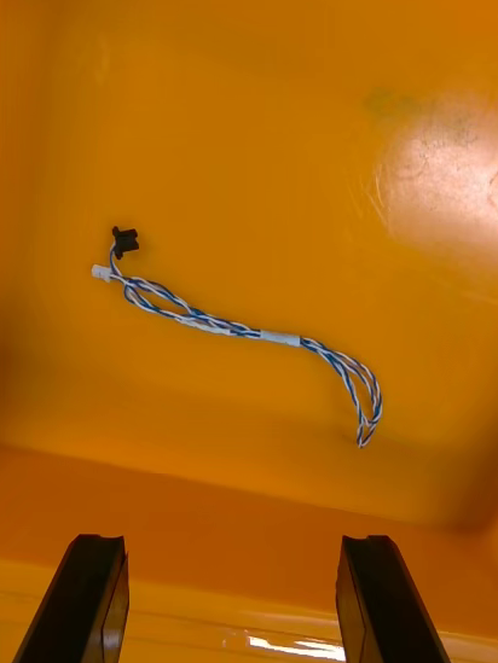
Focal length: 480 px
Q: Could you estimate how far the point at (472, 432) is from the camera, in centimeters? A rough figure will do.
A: 26 cm
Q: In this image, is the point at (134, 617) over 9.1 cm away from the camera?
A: Yes
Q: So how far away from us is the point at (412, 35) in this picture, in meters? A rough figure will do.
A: 0.19 m
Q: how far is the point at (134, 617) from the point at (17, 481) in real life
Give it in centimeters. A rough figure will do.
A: 8 cm
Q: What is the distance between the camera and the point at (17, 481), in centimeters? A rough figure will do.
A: 22 cm
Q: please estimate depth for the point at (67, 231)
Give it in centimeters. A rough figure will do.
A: 21 cm
